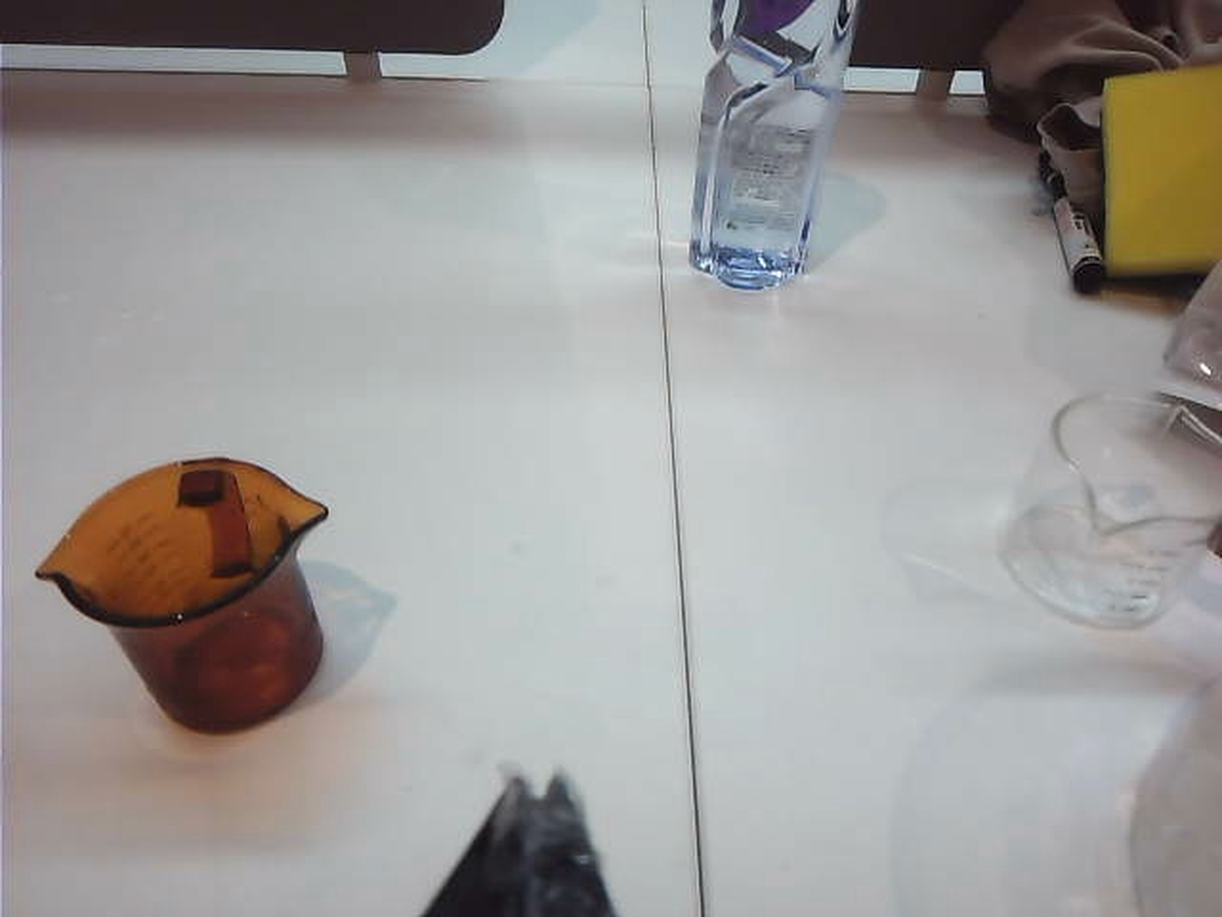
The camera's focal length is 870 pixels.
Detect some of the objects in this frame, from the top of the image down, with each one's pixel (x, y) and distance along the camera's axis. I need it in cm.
1. brown cloth: [1047, 69]; 52.3 cm
2. clear plastic bottle: [772, 102]; 37.9 cm
3. yellow sponge: [1163, 128]; 43.1 cm
4. clear glass beaker: [1123, 493]; 33.9 cm
5. amber glass beaker: [191, 566]; 27.1 cm

